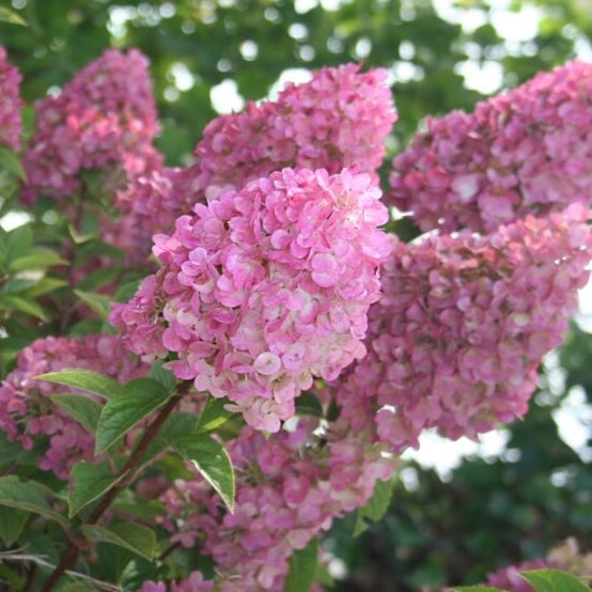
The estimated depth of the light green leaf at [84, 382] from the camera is 0.909 m.
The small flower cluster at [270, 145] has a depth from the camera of 1.038 m.
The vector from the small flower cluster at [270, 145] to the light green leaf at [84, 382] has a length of 0.212 m.
